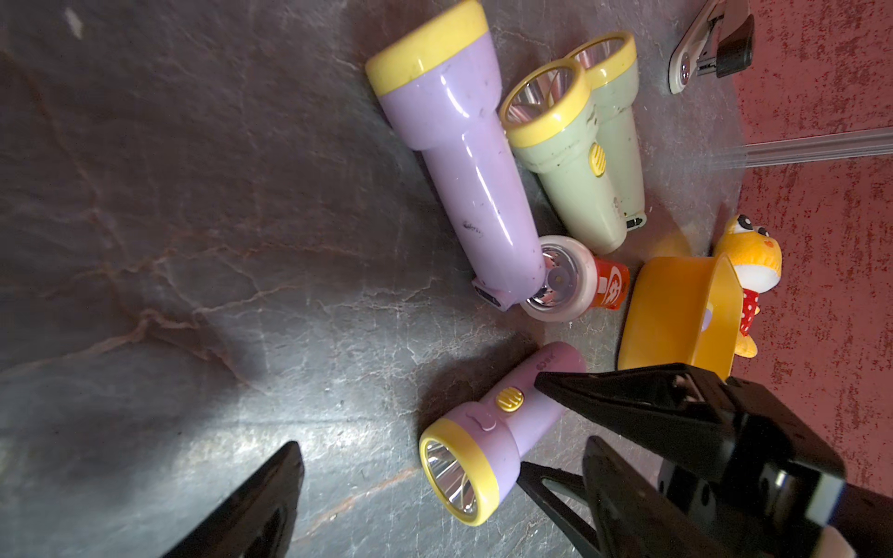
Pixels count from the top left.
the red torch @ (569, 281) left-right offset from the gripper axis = Right by 3 inches
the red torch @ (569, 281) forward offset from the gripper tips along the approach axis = 4 inches
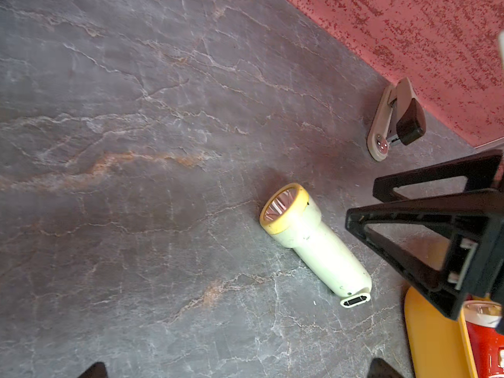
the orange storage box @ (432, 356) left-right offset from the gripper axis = Right by 8 inches
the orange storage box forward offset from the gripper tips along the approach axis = 5 inches
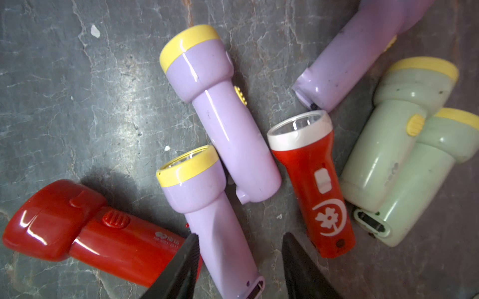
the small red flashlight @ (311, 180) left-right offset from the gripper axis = Right by 2 inches
